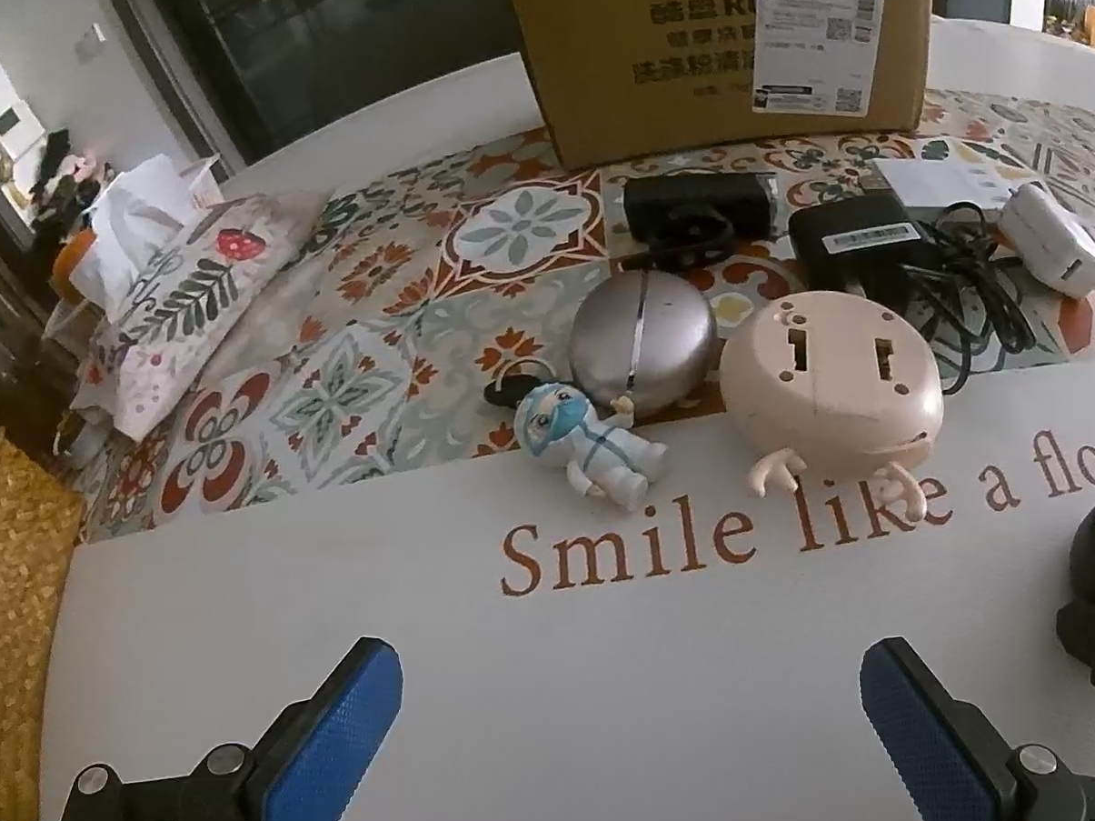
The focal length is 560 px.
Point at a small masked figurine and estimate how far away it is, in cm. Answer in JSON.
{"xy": [588, 445], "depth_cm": 17.3}
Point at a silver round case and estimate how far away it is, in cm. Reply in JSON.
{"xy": [642, 340], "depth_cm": 18.1}
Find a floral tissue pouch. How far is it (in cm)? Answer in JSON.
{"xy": [184, 285], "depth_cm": 25.9}
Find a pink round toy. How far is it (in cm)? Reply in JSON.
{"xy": [829, 385], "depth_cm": 14.5}
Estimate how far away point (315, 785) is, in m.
0.07
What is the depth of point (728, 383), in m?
0.16
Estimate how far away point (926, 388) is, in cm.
14.3
